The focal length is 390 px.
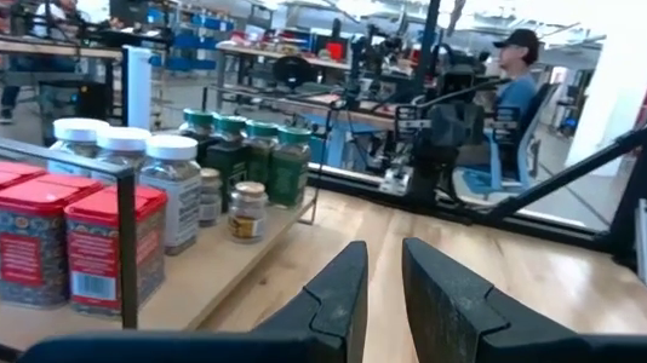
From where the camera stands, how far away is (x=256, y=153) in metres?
0.522

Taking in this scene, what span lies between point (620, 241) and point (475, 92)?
0.396m

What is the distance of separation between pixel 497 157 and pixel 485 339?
255.6cm

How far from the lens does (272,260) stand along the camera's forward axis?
496 mm

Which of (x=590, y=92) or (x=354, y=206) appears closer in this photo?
(x=354, y=206)

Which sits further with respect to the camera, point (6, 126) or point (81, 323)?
point (6, 126)

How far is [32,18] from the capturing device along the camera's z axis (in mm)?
3102

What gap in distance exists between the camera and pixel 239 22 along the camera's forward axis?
405.4cm

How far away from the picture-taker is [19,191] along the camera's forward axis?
284mm

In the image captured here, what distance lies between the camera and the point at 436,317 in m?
0.076

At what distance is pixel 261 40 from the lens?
13.028 ft

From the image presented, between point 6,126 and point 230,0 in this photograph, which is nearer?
point 6,126

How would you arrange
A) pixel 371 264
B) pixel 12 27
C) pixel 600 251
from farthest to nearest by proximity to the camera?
pixel 12 27
pixel 600 251
pixel 371 264

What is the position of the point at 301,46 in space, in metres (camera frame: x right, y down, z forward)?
(-0.214, -1.337, 3.928)

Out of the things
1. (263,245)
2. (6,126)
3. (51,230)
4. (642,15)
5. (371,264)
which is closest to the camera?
(51,230)

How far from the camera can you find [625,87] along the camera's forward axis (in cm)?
376.7

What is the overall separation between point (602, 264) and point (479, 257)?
0.237 meters

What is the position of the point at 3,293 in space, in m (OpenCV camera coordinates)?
(-0.229, 0.081, 0.292)

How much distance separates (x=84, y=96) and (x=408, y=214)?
351.6 centimetres

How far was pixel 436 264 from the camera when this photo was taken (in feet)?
0.276

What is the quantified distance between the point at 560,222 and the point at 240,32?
3885 millimetres

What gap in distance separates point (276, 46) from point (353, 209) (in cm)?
330.3

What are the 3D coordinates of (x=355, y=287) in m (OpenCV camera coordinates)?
(0.006, 0.020, 0.074)
